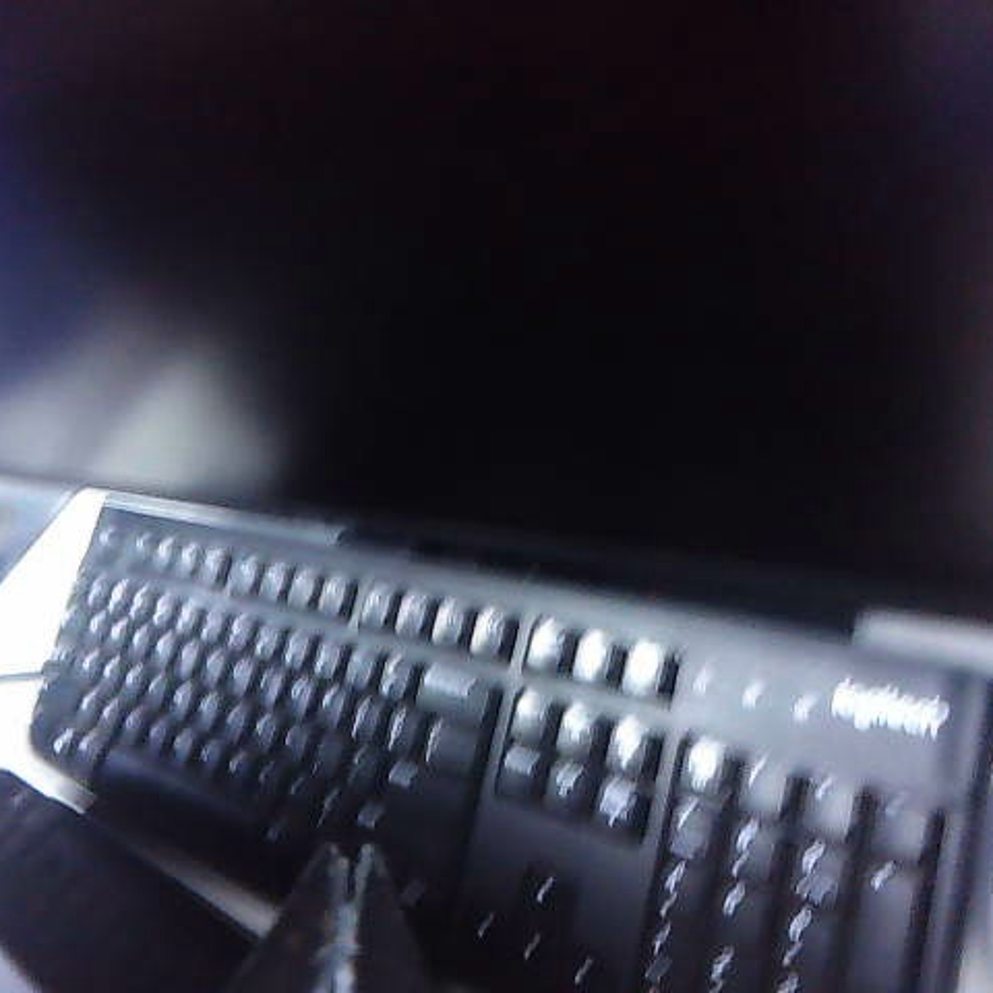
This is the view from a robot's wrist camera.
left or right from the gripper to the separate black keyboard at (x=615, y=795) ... right
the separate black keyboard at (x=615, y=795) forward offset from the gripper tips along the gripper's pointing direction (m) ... 0.162
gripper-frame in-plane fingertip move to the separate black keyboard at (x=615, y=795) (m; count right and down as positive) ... (0.067, 0.177)
